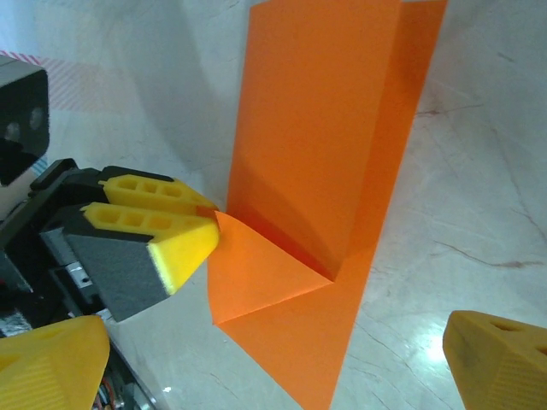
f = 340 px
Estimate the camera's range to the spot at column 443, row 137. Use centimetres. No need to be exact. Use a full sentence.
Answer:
The range from the camera to the spot at column 443, row 137 is 11 cm.
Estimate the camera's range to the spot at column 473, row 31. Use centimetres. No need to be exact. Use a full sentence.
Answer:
The range from the camera to the spot at column 473, row 31 is 10 cm.
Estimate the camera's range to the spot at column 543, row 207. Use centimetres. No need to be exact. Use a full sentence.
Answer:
The range from the camera to the spot at column 543, row 207 is 9 cm.
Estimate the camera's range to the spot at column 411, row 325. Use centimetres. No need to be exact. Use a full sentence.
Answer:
The range from the camera to the spot at column 411, row 325 is 13 cm.
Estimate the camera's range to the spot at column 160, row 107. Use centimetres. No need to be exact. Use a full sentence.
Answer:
The range from the camera to the spot at column 160, row 107 is 25 cm.
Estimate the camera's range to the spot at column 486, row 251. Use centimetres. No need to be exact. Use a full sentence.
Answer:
The range from the camera to the spot at column 486, row 251 is 11 cm.
